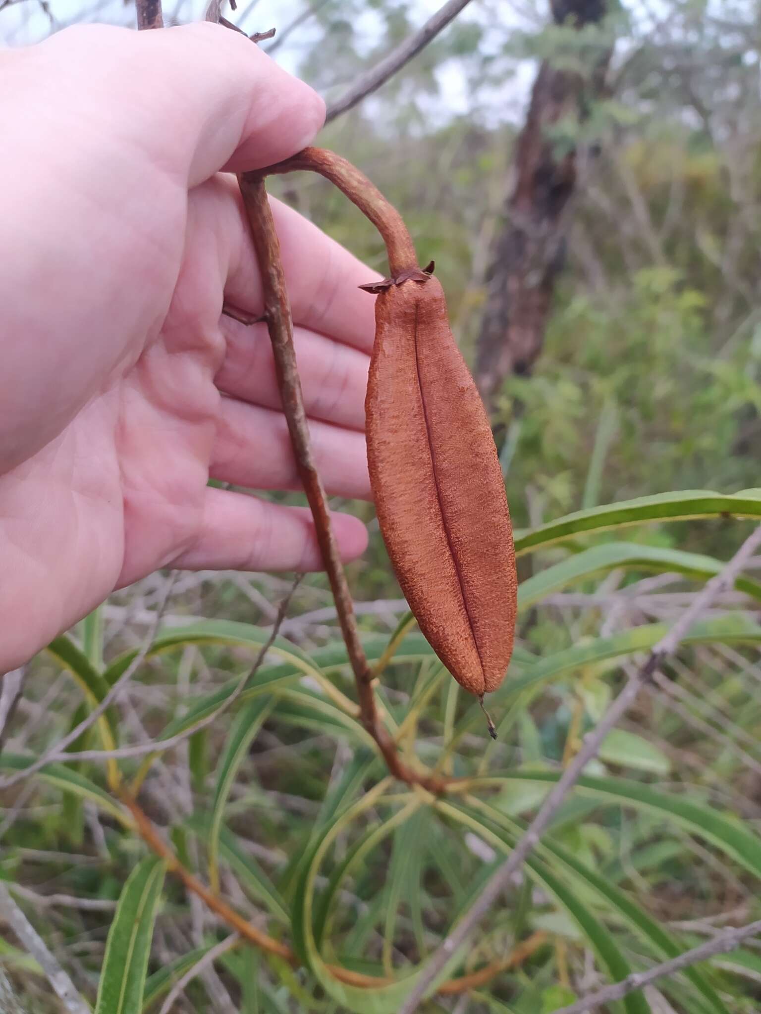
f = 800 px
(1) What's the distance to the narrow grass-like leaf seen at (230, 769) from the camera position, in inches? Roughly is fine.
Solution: 9 in
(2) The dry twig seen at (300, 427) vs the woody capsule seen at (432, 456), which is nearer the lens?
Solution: The woody capsule
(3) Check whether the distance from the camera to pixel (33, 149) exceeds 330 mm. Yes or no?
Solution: No
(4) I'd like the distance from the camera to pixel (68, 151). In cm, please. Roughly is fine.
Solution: 16 cm
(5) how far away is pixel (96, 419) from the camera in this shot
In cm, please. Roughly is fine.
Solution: 21 cm
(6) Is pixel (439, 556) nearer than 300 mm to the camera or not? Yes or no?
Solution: Yes
